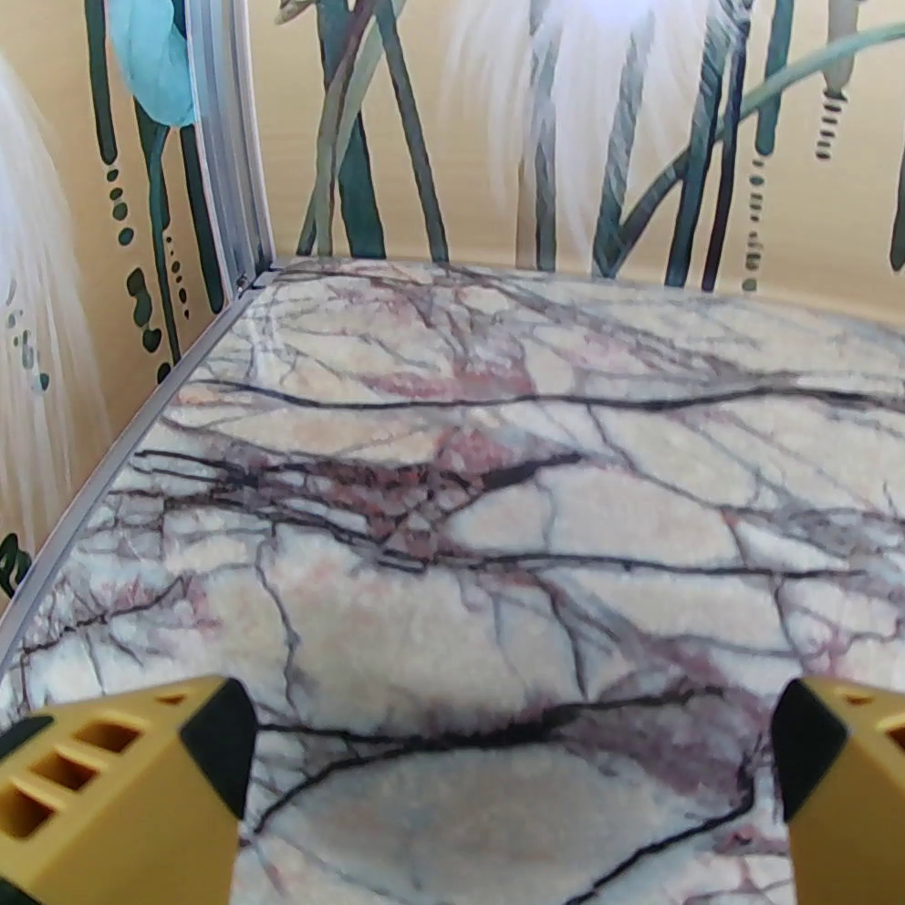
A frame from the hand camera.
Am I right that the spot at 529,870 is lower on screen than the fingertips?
Yes
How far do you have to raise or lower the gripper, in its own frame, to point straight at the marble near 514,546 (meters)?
Down: 0.071 metres
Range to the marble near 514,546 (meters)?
Approximately 0.239 metres
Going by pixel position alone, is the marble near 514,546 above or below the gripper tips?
Above
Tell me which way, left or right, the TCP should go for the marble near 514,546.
Right
